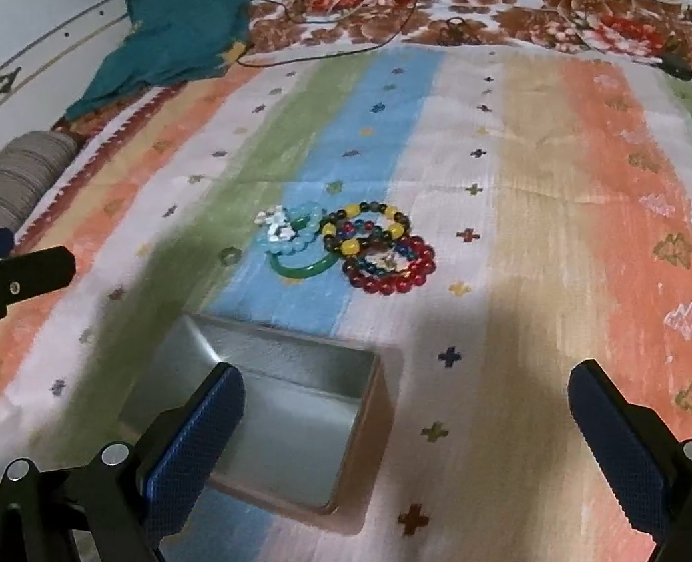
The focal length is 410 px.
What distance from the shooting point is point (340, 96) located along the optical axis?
21.79 inches

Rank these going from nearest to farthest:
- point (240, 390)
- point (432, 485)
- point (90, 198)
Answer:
point (240, 390), point (432, 485), point (90, 198)

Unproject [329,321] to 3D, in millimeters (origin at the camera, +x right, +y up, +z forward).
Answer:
(-13, -31, 313)

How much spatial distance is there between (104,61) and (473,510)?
1.120m

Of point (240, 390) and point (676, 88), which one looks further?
point (676, 88)

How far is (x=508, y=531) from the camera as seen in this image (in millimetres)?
182

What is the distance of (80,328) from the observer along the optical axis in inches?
13.83

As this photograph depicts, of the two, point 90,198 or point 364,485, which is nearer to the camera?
point 364,485

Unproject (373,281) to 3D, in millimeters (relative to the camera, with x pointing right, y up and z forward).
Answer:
(22, 0, 325)

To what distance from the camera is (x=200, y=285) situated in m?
0.360

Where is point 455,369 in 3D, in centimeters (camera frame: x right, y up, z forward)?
(7.2, -6.0, 26.1)

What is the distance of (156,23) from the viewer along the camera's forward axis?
78.3 cm

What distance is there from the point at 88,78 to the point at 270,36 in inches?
22.93

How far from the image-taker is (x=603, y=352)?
241mm

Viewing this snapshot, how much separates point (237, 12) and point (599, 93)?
85.4cm

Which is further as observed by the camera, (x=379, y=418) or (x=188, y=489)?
(x=379, y=418)

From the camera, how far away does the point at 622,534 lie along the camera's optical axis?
0.529 feet

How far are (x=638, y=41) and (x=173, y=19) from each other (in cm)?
102.8

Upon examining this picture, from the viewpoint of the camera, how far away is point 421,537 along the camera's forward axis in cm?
19.2

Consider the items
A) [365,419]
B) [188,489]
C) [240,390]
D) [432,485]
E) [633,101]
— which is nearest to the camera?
[188,489]

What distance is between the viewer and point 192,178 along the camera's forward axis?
483 millimetres

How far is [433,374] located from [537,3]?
0.817m

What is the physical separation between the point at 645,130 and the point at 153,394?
57.6 cm
